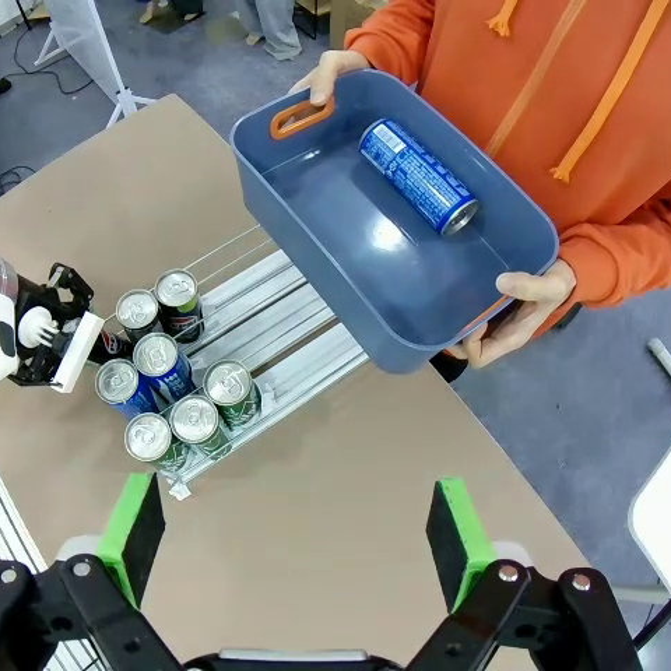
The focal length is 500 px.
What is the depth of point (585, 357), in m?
1.627
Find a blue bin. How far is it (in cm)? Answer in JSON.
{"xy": [407, 290], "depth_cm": 49.1}
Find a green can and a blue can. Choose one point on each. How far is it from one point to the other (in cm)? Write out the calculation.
Green can: at (150, 439), depth ~ 51.1 cm
Blue can: at (422, 181), depth ~ 46.7 cm
Difference across the image ~ 38.2 cm
Depth difference = 51.1 - 46.7 = 4.4 cm
Total distance = sqrt(difference across the image**2 + depth difference**2) = sqrt(38.2**2 + 4.4**2) = 38.5 cm
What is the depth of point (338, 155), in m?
0.549
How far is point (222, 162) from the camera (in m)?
0.815
